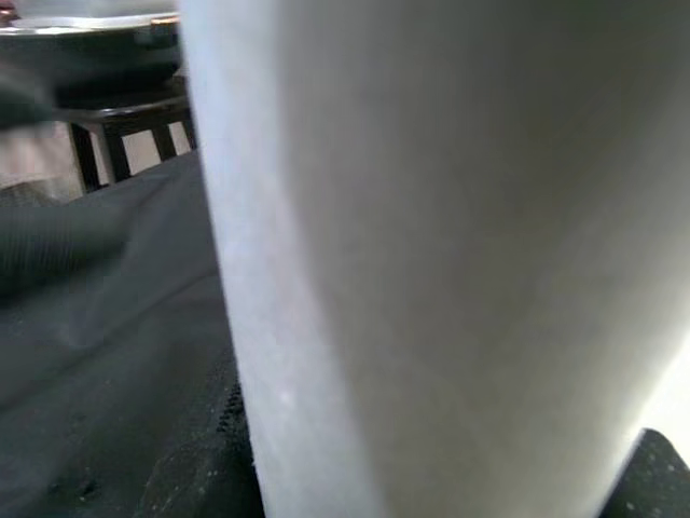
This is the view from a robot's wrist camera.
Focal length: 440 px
the spot at (261,464) distance from viewpoint ... 6.4 centimetres
the spot at (593,439) depth from viewpoint ... 5.8 centimetres
the spot at (521,70) observed depth ... 4.0 centimetres
line length the spot at (472,307) to the spot at (593,439) ... 2.9 centimetres
distance from camera to the spot at (532,344) ... 4.9 centimetres
d(the spot at (261,464), the spot at (532,344)) ... 4.2 centimetres
